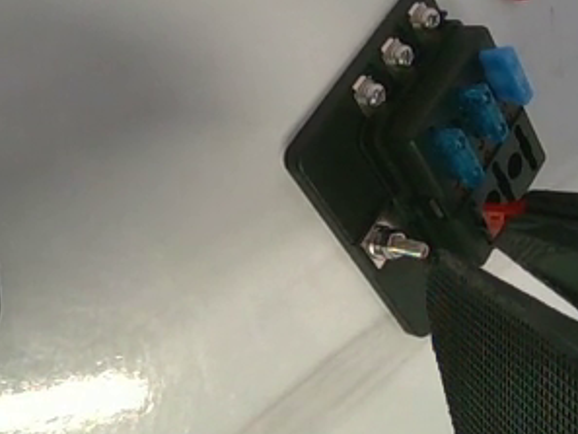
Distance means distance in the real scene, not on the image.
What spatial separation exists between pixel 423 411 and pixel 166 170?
135mm

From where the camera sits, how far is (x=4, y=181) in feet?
0.490

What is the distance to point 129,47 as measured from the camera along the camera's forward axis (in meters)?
0.163

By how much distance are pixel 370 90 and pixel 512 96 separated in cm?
4.2

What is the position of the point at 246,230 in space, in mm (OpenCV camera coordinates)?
(-11, 3, 195)

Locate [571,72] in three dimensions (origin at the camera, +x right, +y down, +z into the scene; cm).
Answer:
(10.5, -5.4, 29.3)

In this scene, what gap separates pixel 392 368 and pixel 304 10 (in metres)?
0.116

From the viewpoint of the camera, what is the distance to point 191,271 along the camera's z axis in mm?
186

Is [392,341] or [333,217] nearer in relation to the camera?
[333,217]

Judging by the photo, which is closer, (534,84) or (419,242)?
(419,242)

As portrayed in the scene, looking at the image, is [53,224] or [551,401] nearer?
[551,401]

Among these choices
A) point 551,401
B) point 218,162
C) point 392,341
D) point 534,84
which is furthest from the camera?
point 534,84

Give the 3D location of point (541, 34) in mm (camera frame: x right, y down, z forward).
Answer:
(89, -65, 275)

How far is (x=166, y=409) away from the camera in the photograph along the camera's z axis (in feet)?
0.615

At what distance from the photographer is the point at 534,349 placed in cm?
10.6

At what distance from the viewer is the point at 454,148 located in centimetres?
20.8

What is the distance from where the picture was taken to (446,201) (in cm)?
21.4

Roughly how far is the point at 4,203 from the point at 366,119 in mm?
103

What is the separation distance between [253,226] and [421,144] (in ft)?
0.164

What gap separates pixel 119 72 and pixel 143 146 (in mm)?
18

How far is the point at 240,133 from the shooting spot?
0.619 feet

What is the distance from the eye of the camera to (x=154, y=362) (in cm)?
18.2

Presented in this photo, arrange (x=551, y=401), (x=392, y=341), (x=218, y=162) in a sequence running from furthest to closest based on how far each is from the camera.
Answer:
1. (x=392, y=341)
2. (x=218, y=162)
3. (x=551, y=401)
